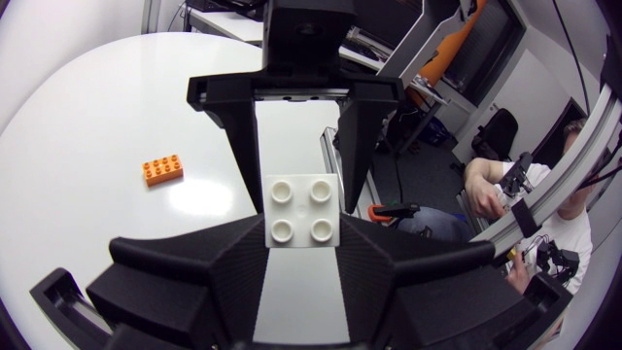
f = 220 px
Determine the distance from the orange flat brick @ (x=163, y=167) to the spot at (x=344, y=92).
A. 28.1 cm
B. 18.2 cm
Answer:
A. 28.1 cm
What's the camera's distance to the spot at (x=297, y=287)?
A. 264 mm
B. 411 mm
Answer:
A. 264 mm
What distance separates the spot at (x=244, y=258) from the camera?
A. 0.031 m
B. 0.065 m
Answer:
B. 0.065 m
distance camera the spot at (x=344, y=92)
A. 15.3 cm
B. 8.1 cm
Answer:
A. 15.3 cm
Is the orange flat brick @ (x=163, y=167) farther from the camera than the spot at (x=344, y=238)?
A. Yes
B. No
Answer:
A. Yes
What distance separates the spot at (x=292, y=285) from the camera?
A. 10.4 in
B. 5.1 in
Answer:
A. 10.4 in
